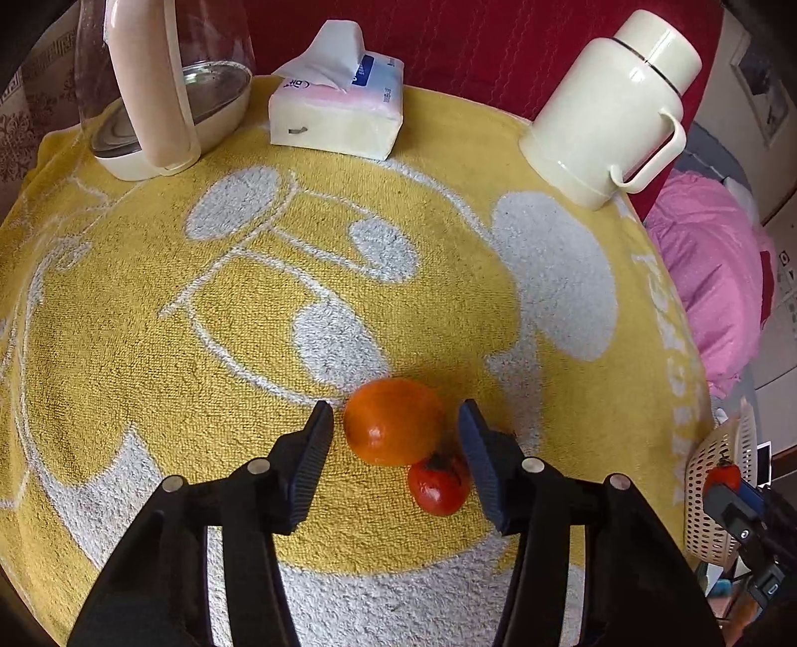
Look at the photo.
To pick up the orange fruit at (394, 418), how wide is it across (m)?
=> Around 0.040 m, I'd say.
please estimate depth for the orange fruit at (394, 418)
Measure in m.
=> About 0.108 m from the camera.
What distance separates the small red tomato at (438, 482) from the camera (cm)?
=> It's about 11.2 cm away.
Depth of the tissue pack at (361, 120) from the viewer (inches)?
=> It's 6.8 in away.
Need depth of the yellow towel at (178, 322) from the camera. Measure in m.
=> About 0.125 m from the camera.
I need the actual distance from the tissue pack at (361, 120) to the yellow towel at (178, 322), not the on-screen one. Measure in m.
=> Straight line: 0.169 m.
